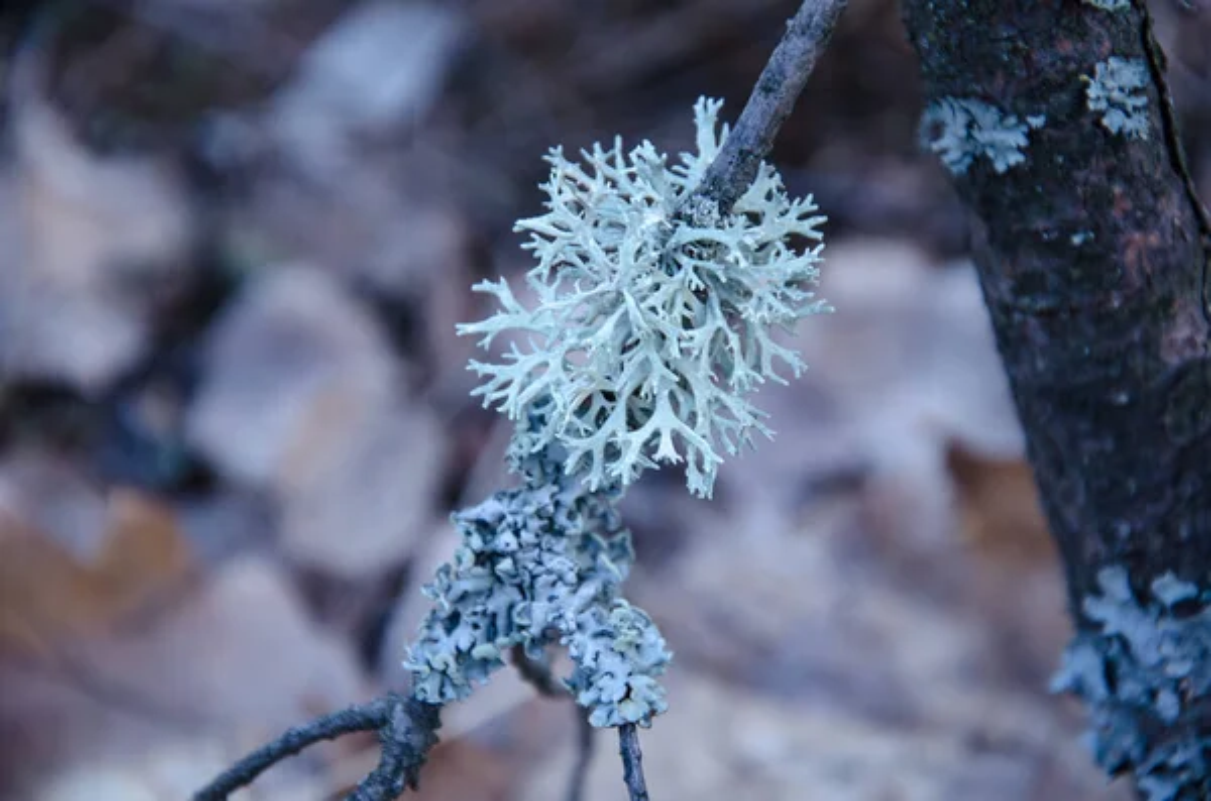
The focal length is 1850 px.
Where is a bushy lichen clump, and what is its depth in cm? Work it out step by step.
Position in the image: (650, 311)
Edge pixels: (570, 469), (719, 105)
Span in the image = √((719 - 570)² + (469 - 105)²) = 393 px
Real span ≈ 4.5 cm
Depth = focal length · real span / span in the image = 1850 · 4.5 / 393 = 21.2 cm
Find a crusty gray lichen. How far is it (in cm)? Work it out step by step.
Position in the image: (541, 594)
Edge pixels: (513, 444), (602, 723)
Span in the image = √((602 - 513)² + (723 - 444)²) = 293 px
Real span ≈ 3.4 cm
Depth = focal length · real span / span in the image = 1850 · 3.4 / 293 = 21.5 cm
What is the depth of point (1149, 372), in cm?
24.3
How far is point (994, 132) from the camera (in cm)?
22.8
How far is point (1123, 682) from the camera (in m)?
0.257
